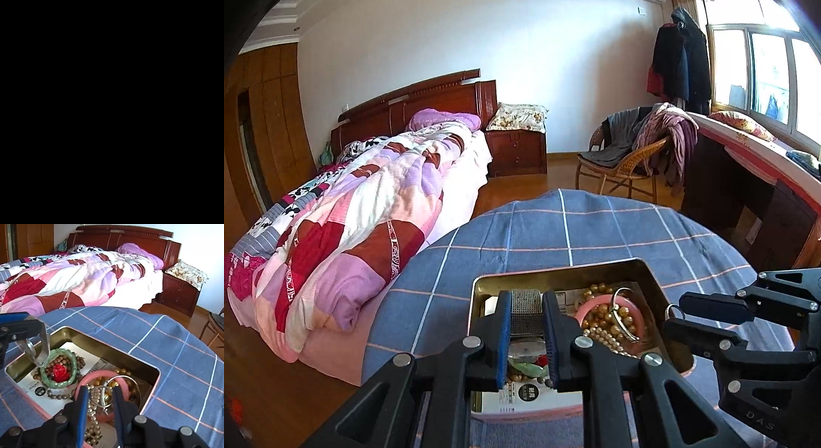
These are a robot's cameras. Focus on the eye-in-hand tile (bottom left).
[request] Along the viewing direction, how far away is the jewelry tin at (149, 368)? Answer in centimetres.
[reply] Around 22.5 centimetres
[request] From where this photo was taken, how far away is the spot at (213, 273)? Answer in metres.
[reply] Around 1.664 metres
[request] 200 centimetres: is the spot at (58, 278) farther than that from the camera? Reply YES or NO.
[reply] NO
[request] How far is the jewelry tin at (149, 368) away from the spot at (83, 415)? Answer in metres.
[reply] Around 0.164 metres
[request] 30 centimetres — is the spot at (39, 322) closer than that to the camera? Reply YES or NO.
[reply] YES
